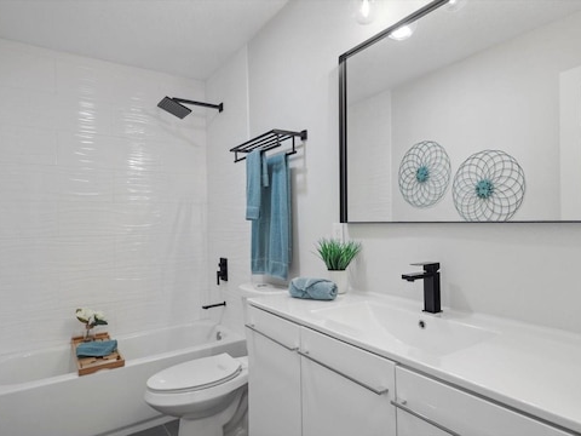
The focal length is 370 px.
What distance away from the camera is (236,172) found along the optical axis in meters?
2.71

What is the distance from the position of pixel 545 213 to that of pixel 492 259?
22cm

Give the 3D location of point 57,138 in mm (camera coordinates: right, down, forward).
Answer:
(-1612, -551, 2690)

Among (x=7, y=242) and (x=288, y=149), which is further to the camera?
(x=7, y=242)

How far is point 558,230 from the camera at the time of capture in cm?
99

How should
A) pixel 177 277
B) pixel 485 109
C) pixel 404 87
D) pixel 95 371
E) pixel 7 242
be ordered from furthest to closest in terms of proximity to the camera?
1. pixel 177 277
2. pixel 7 242
3. pixel 95 371
4. pixel 404 87
5. pixel 485 109

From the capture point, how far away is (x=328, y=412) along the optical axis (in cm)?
108

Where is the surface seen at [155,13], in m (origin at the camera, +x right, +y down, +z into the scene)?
(-0.78, -1.19, 2.22)

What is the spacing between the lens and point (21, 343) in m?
2.57

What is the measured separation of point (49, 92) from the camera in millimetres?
2667

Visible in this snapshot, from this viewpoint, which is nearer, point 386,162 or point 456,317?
point 456,317

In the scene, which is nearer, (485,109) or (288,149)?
(485,109)

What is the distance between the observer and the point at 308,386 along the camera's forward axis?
1180mm

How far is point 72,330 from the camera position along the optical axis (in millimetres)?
2725

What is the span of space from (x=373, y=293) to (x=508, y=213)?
2.16 ft

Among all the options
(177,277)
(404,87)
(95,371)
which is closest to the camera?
(404,87)

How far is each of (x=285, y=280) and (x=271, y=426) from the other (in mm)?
857

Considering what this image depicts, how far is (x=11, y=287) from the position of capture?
100 inches

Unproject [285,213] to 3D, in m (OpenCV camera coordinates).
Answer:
(-0.03, -0.02, 2.06)

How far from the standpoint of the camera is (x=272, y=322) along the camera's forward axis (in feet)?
4.54

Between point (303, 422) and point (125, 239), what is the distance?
219 cm

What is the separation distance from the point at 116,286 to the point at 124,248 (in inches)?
11.1

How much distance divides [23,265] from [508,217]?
2.86 metres
